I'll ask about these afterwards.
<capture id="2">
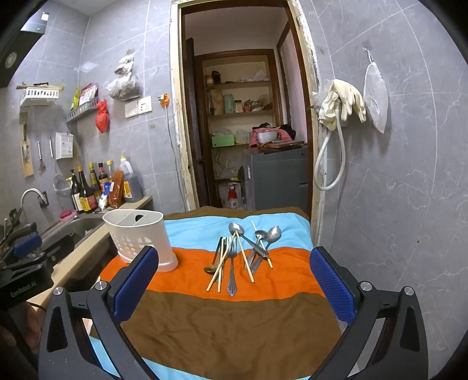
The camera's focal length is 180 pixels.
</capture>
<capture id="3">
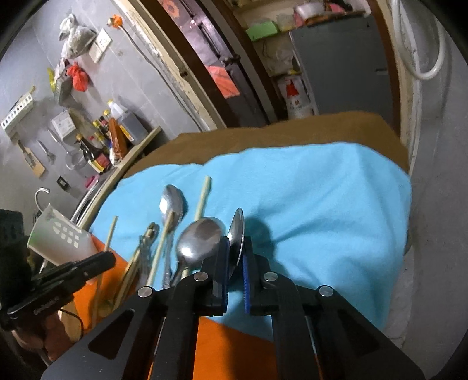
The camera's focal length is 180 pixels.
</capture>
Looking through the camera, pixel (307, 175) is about 117 millimetres away.
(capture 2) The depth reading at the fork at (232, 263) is 394 millimetres.
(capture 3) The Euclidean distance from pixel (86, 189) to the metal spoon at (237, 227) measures 1156 millimetres.
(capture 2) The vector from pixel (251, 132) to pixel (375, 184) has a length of 1599 millimetres.
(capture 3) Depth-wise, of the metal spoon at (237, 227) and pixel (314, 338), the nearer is pixel (314, 338).
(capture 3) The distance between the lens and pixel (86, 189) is 837 millimetres.
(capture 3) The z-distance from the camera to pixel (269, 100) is 1591 millimetres.
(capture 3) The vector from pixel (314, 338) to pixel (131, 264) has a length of 202 millimetres.
